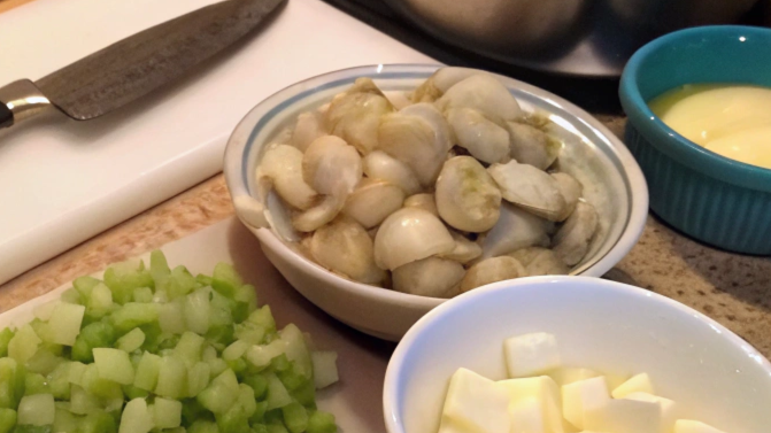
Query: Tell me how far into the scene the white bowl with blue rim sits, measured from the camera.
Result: 51.8 cm
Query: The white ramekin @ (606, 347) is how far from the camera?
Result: 50.6 cm
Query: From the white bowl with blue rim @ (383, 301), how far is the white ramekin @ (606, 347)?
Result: 6.9 cm
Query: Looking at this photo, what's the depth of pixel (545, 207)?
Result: 54.3 cm
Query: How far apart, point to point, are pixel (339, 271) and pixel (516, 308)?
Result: 6.2 cm
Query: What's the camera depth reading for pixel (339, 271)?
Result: 53.4 cm
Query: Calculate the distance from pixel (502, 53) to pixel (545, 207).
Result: 14.0 cm
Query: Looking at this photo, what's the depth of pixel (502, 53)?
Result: 67.0 cm
